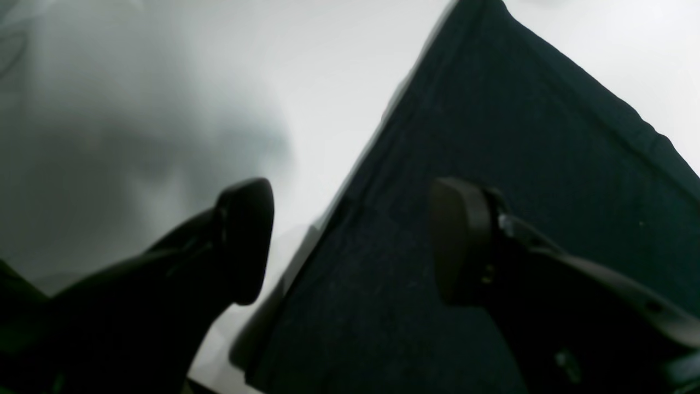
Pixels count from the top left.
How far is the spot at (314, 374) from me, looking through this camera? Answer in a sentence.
The spot at (314, 374) sits 6.9 inches from the camera.

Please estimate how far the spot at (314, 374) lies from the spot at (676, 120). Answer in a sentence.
From the spot at (314, 374) to the spot at (676, 120) it is 14.9 inches.

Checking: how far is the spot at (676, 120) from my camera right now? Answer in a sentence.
The distance from the camera to the spot at (676, 120) is 10.6 inches.

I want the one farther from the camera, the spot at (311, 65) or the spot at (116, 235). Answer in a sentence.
Between the spot at (311, 65) and the spot at (116, 235), the greater distance from the camera belongs to the spot at (311, 65).

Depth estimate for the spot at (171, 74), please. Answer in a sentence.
In camera coordinates, the spot at (171, 74) has a depth of 7.9 inches.

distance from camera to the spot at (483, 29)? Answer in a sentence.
The spot at (483, 29) sits 9.9 inches from the camera.

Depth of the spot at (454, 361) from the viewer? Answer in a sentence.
The distance between the lens and the spot at (454, 361) is 7.5 inches.

